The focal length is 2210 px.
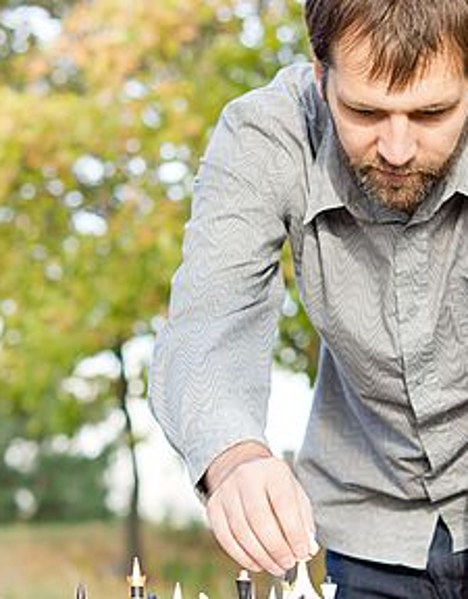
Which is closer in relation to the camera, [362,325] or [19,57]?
[362,325]

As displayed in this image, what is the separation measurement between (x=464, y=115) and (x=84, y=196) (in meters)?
8.93

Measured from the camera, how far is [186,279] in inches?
134

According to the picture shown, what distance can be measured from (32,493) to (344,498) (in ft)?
55.3

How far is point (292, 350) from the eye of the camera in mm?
11103

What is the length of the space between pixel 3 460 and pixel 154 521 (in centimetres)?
281

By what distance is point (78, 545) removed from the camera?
18.2 meters

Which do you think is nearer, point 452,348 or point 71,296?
point 452,348

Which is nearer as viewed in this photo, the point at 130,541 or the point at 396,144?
the point at 396,144

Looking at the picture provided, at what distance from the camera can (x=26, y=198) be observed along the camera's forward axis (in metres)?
11.9

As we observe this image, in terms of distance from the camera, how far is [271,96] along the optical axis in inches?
135

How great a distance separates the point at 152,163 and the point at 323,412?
313 inches

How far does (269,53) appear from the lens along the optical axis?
1086cm

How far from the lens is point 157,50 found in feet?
37.0

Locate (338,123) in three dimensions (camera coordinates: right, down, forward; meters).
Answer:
(0.15, -0.25, 3.18)

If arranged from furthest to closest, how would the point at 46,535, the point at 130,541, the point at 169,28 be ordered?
the point at 46,535, the point at 130,541, the point at 169,28

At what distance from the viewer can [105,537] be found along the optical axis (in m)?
18.5

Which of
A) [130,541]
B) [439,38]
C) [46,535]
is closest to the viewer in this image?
[439,38]

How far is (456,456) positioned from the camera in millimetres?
3490

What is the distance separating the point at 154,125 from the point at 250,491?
8555mm

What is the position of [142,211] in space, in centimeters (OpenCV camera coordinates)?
(-48, -47, 1170)

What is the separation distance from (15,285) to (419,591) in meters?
8.36

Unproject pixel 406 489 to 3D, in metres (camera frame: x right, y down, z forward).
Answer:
(0.28, 0.31, 3.56)
